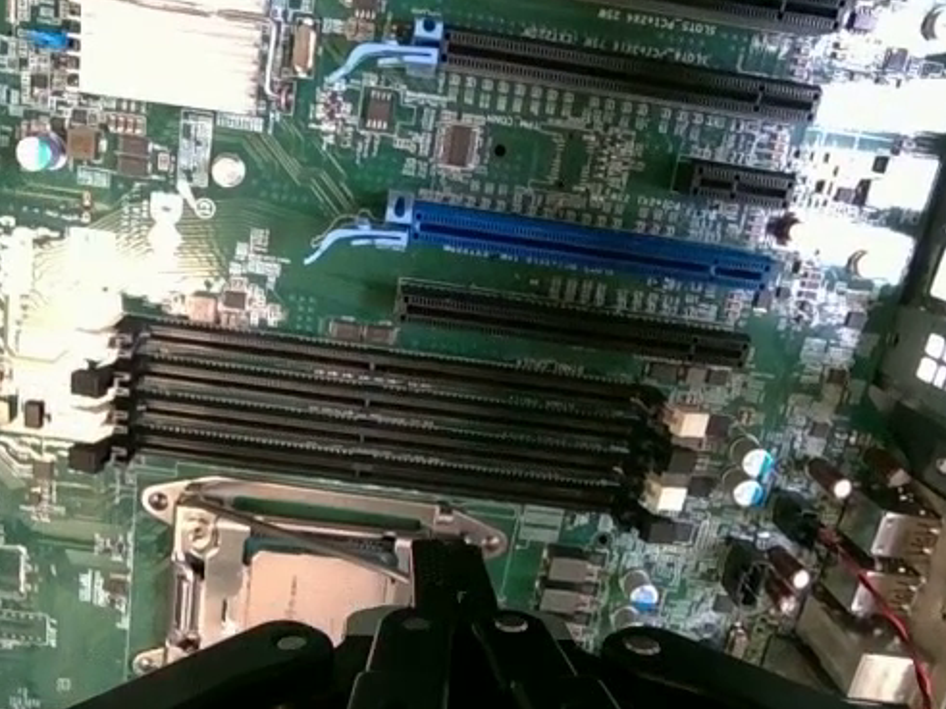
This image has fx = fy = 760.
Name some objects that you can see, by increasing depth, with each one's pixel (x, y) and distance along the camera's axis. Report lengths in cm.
1. black expansion slot: [465, 51], 16.9 cm
2. black expansion slot: [762, 187], 18.0 cm
3. blue expansion slot: [455, 228], 18.1 cm
4. black expansion slot: [436, 305], 18.6 cm
5. black memory slot: [151, 338], 19.4 cm
6. black memory slot: [253, 386], 19.8 cm
7. black memory slot: [178, 417], 20.1 cm
8. black expansion slot: [185, 390], 20.1 cm
9. black memory slot: [434, 476], 20.5 cm

